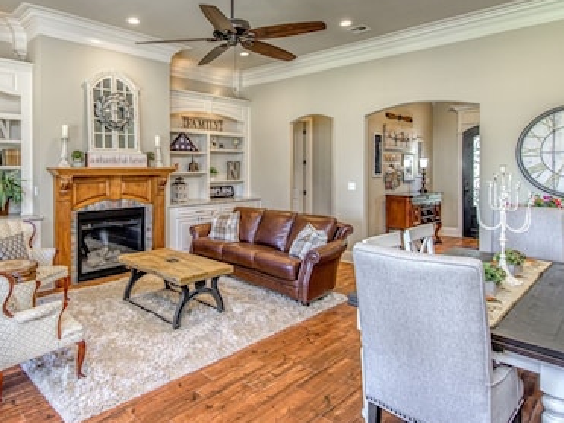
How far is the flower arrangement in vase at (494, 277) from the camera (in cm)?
229.1
